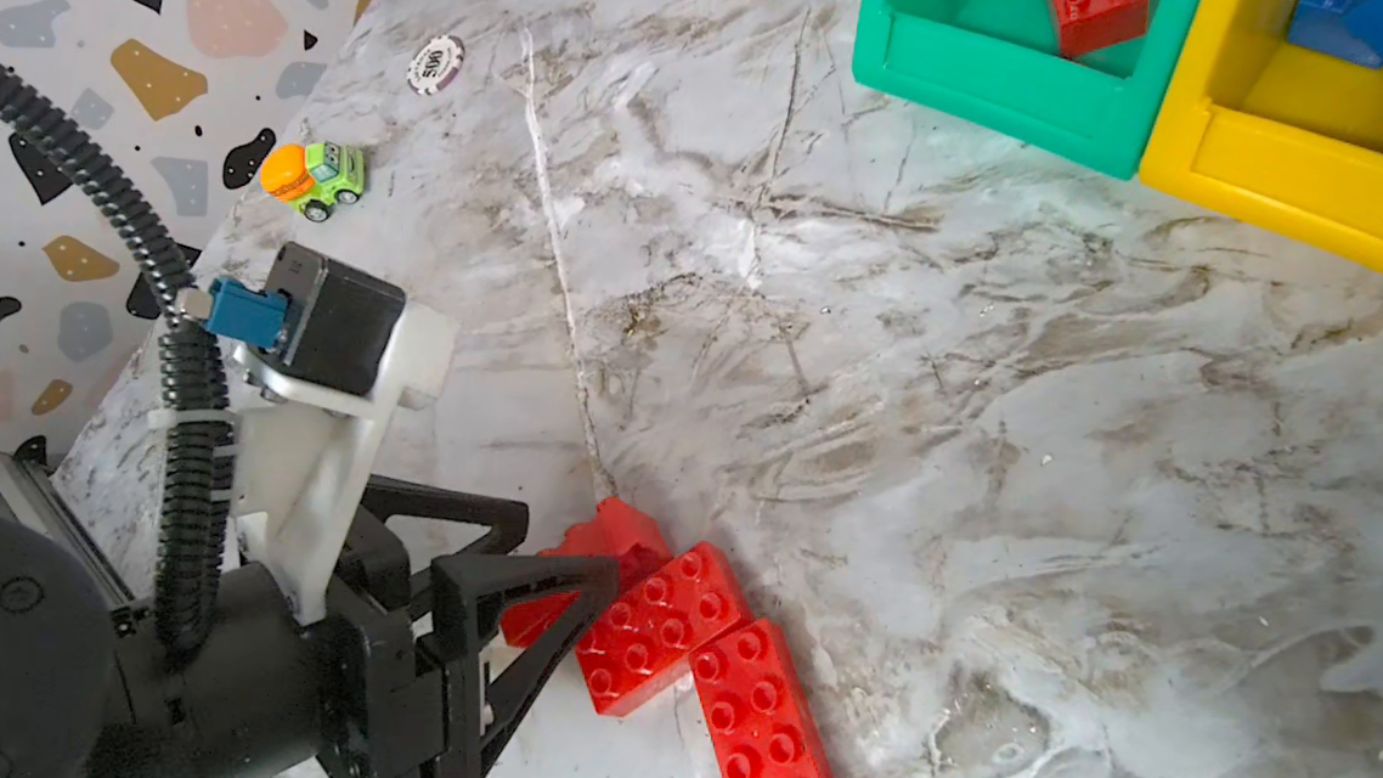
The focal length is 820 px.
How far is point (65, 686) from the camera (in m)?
0.14
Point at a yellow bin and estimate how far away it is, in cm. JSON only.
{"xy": [1361, 212], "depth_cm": 23.8}
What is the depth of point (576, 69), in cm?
45.1
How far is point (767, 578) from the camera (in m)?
0.31
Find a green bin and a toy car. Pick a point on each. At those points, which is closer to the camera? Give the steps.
Green bin: pixel (999, 91), depth ≈ 30.0 cm
Toy car: pixel (315, 179), depth ≈ 47.0 cm
Compare the depths: 30.0 < 47.0
Closer to the camera: green bin
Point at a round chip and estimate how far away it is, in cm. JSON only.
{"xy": [436, 63], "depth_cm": 50.0}
